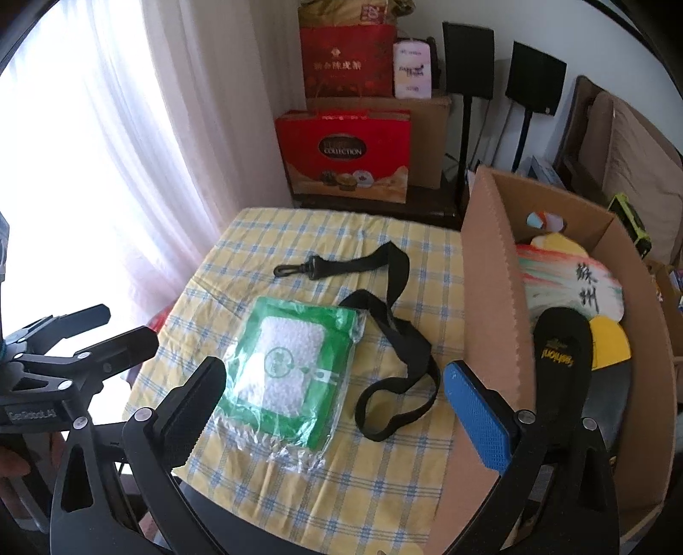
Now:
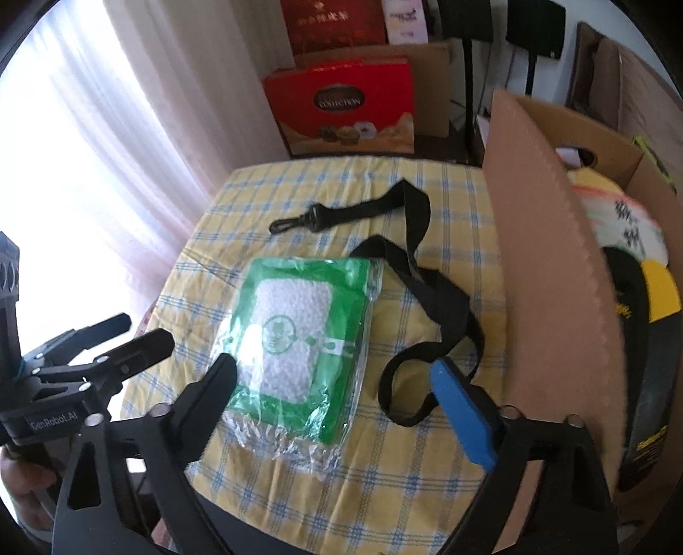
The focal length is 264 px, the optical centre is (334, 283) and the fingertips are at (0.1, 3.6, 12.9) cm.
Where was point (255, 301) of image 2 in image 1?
[260, 333]
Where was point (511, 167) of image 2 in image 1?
[480, 239]
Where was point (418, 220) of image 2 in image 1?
[398, 279]
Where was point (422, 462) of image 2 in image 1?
[387, 470]
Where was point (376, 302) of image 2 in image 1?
[358, 344]
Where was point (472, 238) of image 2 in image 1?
[442, 296]
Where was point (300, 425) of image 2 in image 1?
[292, 435]
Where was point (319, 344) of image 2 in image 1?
[311, 373]
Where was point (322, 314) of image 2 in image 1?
[315, 349]
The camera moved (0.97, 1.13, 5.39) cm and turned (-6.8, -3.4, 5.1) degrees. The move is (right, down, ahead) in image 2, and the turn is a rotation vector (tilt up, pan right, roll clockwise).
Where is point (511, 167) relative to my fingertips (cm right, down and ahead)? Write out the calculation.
Match in image 1: (480, 239)
Lens distortion: too large to triangulate
Depth by eye ≈ 16.7 cm
Right of the camera ≈ 14.7 cm
Down from the camera ≈ -9.6 cm
From the fingertips = (right, down, depth) − fingertips = (14.7, -9.6, 16.7) − (0.1, 3.6, 12.9) = (14.6, -13.2, 3.8) cm
Between the fingers? no
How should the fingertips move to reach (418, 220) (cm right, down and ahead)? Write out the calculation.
Match in image 1: (398, 279)
Lens distortion: too large to triangulate
Depth by eye ≈ 21.0 cm
Right of the camera ≈ 7.1 cm
Down from the camera ≈ -5.2 cm
From the fingertips = (right, down, depth) − fingertips = (7.1, -5.2, 21.0) − (0.1, 3.6, 12.9) = (7.0, -8.8, 8.1) cm
Between the fingers? no
